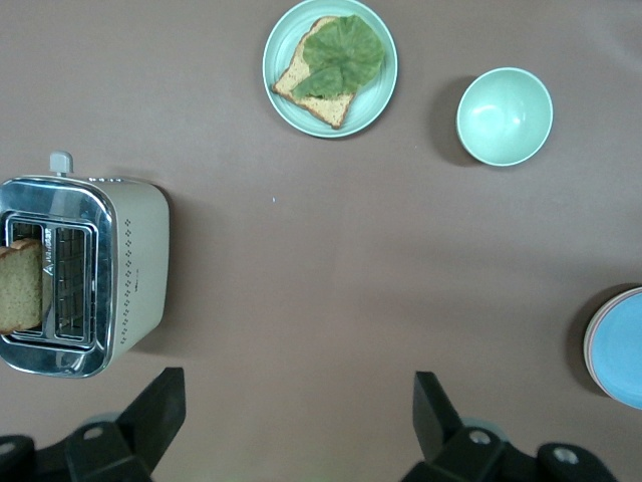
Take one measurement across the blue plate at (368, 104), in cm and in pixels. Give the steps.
True span ~ 20.1 cm
Edge pixels: (263, 68), (397, 68)
Apparent span = 397 - 263 = 134 px
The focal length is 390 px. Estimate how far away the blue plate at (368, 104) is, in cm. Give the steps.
Depth = focal length * true span / apparent span = 390 * 20.1 / 134 = 58.5 cm
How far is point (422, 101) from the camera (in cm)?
59.6
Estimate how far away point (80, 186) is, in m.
0.456
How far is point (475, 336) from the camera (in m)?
0.649
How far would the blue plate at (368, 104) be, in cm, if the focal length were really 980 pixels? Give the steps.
Depth = focal length * true span / apparent span = 980 * 20.1 / 134 = 147.0 cm
